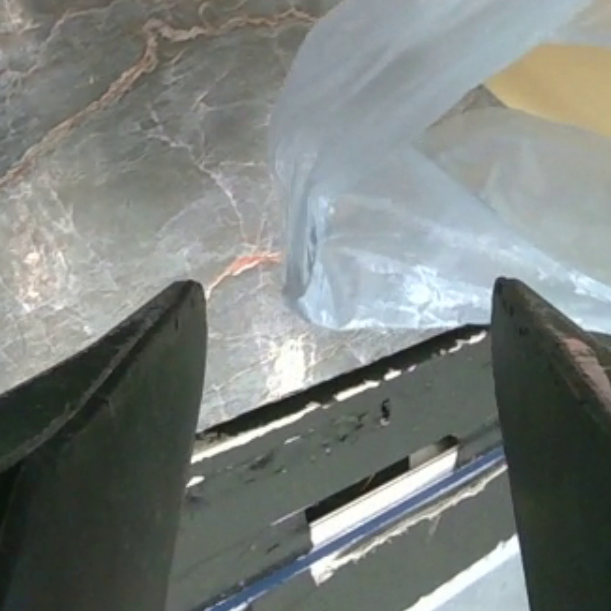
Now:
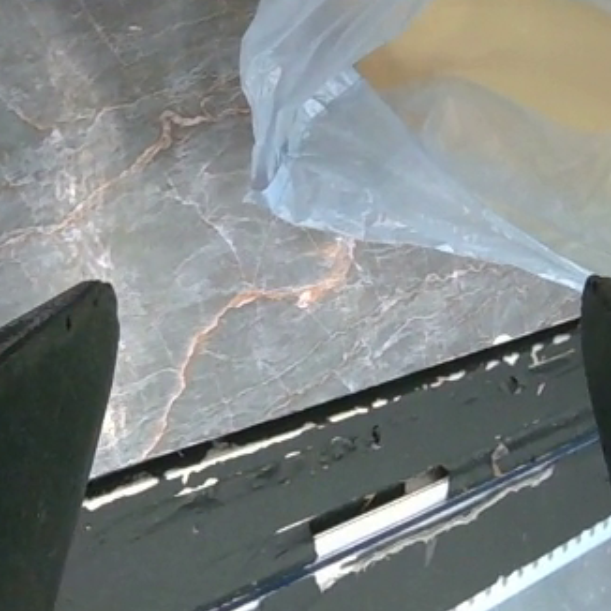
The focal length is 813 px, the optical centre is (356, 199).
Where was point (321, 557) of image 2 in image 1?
[317, 546]
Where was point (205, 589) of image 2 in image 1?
[186, 596]
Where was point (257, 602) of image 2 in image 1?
[245, 604]
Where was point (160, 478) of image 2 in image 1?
hidden
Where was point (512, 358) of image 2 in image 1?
hidden
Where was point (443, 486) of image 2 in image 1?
[451, 456]
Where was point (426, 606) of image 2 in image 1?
[425, 581]
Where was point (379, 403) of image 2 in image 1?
[392, 375]
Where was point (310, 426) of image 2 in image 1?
[313, 407]
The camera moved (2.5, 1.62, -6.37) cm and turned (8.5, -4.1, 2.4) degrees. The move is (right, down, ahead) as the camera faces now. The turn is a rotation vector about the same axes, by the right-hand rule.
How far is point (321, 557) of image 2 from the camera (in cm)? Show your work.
Same point in image 1: (317, 546)
Lens distortion: small
Without the rotation = (317, 546) rotated by (-8.5, 4.1, -2.4) degrees = (393, 700)
Disparity in y = 700 - 557 = 143 px
Pixels from centre = 700 - 199 = 501 px
Depth = (focal length * move down - pixels from centre * move ahead) / disparity = (813 * 1.62 - 501 * (-6.37)) / 143 = (1317.06 - (-3191.37)) / 143 = 4508.43 / 143 = 31.5 cm
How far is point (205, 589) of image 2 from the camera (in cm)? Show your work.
Same point in image 1: (186, 596)
Lens distortion: small
Without the rotation = (186, 596) rotated by (-8.5, 4.1, -2.4) degrees = (254, 758)
Disparity in y = 758 - 589 = 169 px
Pixels from centre = 758 - 199 = 559 px
Depth = (focal length * move down - pixels from centre * move ahead) / disparity = (813 * 1.62 - 559 * (-6.37)) / 169 = (1317.06 - (-3560.83)) / 169 = 4877.89 / 169 = 28.9 cm
